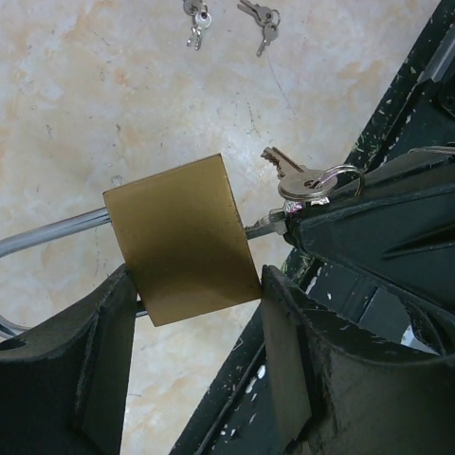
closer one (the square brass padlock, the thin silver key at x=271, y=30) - The square brass padlock.
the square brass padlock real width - 4.4 centimetres.
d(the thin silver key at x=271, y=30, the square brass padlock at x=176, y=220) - 27.2 centimetres.
